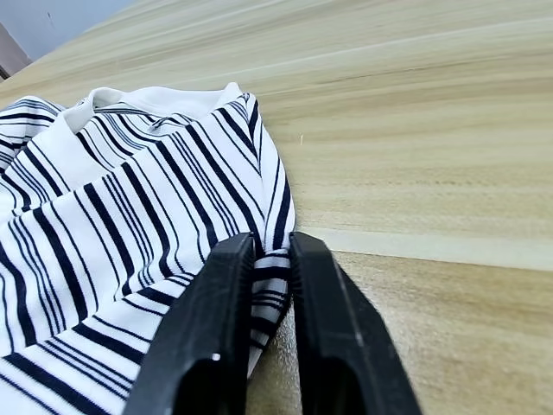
**Does point (211, 160) appear closer to the camera than point (438, 174) in this picture?**
no

**From where this photo was taken, how far away is point (188, 250), in cm? Use a full sentence.**
The depth of point (188, 250) is 11.3 centimeters.

**Tell me how far into the scene point (464, 300) sits, measured from the camera. Report lengths in cm. Use a full sentence.**
The camera depth at point (464, 300) is 7.7 centimeters.

**Estimate the distance that separates point (380, 167) and point (188, 250). Report lengths in cm. Use a full sentence.**
The distance of point (380, 167) from point (188, 250) is about 9.1 centimeters.

**Estimate, in the real 3D scene, the distance from point (206, 41) to point (438, 174). Report lengths in cm. Use a full sentence.**
Point (206, 41) and point (438, 174) sit about 32.0 centimeters from each other.

**which one is more distant point (206, 41) or point (282, 264)
Use a full sentence.**
Of point (206, 41) and point (282, 264), the one with the larger depth is point (206, 41).

**How far away does point (380, 167) sit from the point where this was shot, in cm? Use a full sentence.**
The range from the camera to point (380, 167) is 11.6 centimeters.

